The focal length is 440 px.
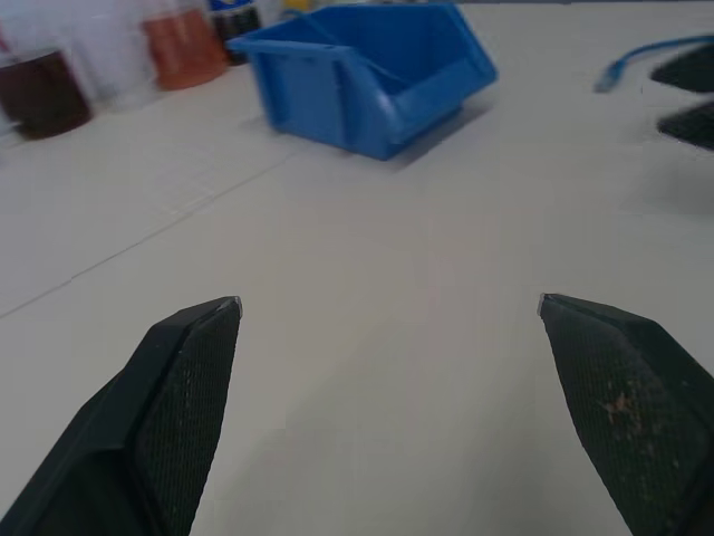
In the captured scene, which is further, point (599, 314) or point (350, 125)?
point (350, 125)

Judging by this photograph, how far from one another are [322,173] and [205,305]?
24.6 centimetres

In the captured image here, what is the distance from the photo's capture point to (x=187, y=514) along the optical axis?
0.069 m

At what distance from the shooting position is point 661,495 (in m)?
0.062

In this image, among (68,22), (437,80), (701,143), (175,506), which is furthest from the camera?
(68,22)

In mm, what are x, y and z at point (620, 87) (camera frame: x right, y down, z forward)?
(220, -152, 360)

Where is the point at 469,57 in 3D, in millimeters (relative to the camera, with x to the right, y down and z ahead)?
(87, -165, 337)

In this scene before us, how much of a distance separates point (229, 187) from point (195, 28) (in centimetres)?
35.4

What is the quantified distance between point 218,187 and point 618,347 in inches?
12.52

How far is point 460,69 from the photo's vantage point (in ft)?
1.073

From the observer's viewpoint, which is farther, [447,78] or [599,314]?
[447,78]

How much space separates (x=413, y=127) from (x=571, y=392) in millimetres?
248

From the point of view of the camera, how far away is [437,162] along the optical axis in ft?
1.020

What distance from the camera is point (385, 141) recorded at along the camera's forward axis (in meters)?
0.307

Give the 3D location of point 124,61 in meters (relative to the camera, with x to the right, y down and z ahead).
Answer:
(-0.284, -0.257, 0.534)

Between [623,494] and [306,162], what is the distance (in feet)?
1.030

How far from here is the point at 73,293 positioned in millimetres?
262

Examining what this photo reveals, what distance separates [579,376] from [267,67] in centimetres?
35.3

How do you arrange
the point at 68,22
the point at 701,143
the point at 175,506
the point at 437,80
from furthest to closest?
the point at 68,22 → the point at 437,80 → the point at 701,143 → the point at 175,506

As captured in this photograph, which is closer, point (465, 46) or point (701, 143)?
point (701, 143)

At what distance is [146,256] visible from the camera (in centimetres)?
28.1

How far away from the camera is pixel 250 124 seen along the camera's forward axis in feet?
1.445

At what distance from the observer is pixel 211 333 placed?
0.084 meters
